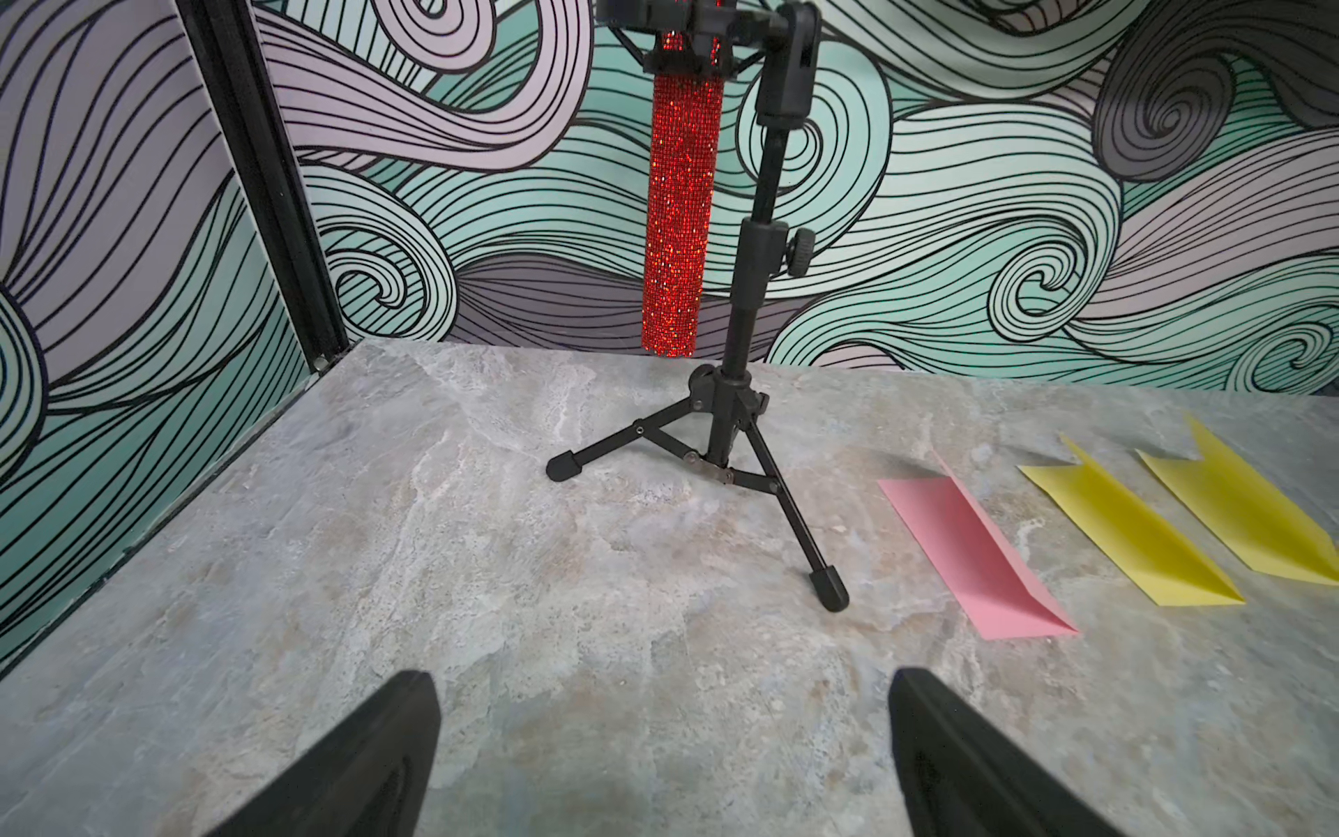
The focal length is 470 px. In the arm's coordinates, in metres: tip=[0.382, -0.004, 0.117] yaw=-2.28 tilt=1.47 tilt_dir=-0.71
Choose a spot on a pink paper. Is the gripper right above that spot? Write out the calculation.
Pink paper: at (1006, 600)
Where the gripper would land: below the image
Error right in the image ≈ 0.207 m
Error up in the image ≈ 0.125 m
Image right, in the arm's axes = (cos(yaw), sin(yaw)) = (cos(-2.28), sin(-2.28)) = (-0.651, -0.759)
Image up, in the arm's axes = (-sin(yaw), cos(yaw)) = (0.759, -0.651)
Move = error right × image right + error up × image up = 0.207 × (-0.651, -0.759) + 0.125 × (0.759, -0.651) = (-0.040, -0.238) m
Goal = tip + move = (0.382, -0.004) + (-0.040, -0.238) = (0.342, -0.242) m
Length of the move = √((-0.040)² + (-0.238)²) = 0.241 m
Lined up (within 0.02 m)? 0.241 ≥ 0.02, so no
